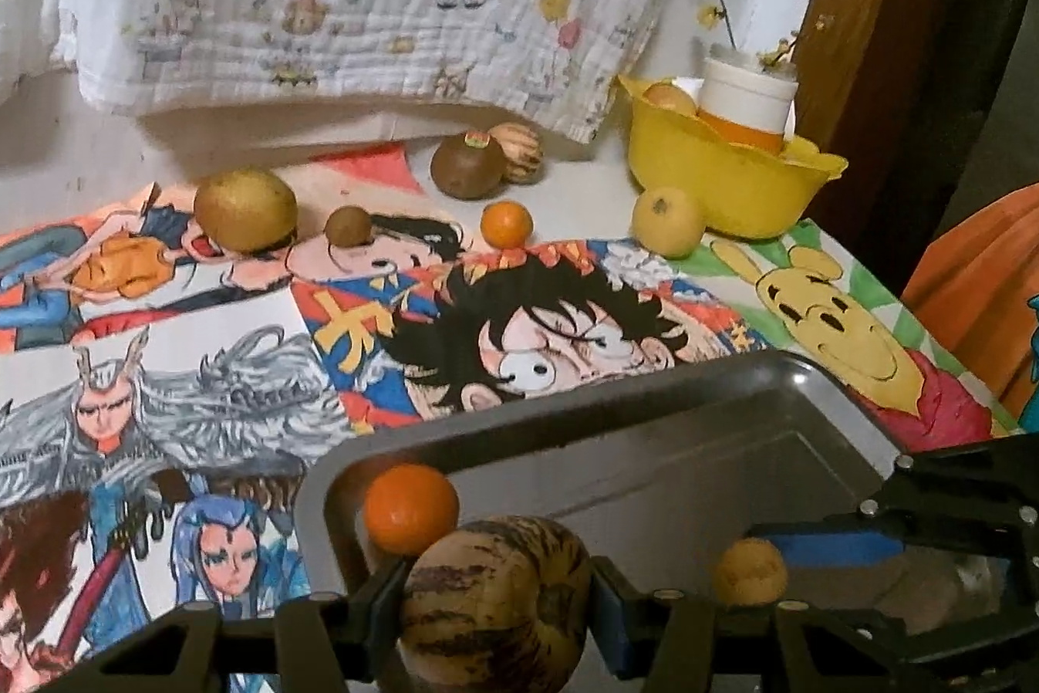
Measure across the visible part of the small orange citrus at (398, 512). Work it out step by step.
Physical size ≈ 3.4 cm
Edge pixels: (362, 520), (458, 499)
Apparent size = √((458 - 362)² + (520 - 499)²) = 98 px
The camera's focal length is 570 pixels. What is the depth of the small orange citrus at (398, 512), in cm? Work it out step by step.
Depth = focal length × physical size / apparent size = 570 × 3.4 / 98 = 19.8 cm
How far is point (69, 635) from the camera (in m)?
0.145
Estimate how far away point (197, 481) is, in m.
0.202
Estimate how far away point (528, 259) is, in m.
0.359
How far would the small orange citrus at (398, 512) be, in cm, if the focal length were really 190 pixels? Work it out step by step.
Depth = focal length × physical size / apparent size = 190 × 3.4 / 98 = 6.6 cm
